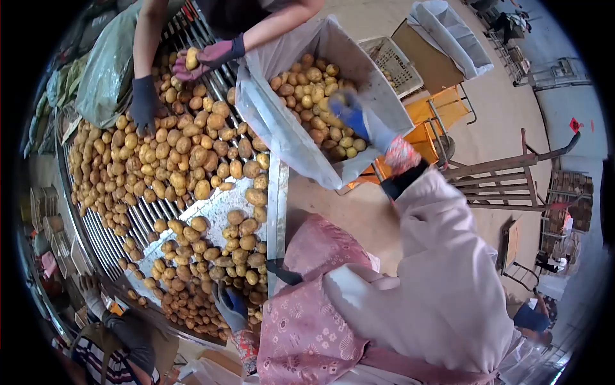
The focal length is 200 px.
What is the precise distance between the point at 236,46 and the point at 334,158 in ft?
1.527

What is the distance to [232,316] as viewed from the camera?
0.421m

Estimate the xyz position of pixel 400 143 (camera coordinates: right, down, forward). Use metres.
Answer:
(0.163, -0.116, 0.345)

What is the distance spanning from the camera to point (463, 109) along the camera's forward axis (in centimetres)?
80.3

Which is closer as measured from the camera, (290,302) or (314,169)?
(290,302)

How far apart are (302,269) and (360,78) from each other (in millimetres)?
562

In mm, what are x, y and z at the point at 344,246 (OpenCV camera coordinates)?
(70, 106, 487)

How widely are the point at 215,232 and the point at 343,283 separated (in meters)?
0.416

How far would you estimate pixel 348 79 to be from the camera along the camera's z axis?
1.795 ft

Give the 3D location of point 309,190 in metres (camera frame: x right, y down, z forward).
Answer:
(-0.048, -0.090, 1.320)

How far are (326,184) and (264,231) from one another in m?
0.227

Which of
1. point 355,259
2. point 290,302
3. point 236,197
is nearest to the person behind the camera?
point 290,302

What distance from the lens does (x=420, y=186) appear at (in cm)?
32.9

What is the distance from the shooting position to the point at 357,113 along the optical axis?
1.194 ft

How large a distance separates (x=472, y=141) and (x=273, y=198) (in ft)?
7.105

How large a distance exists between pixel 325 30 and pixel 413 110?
621mm

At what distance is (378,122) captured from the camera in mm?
365

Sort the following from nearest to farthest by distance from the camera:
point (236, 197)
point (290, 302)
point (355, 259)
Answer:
point (290, 302) → point (355, 259) → point (236, 197)

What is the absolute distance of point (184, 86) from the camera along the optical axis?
0.410 m

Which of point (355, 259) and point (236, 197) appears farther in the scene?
point (236, 197)

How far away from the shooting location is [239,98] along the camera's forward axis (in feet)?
1.398

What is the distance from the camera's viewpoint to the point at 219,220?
0.519 meters
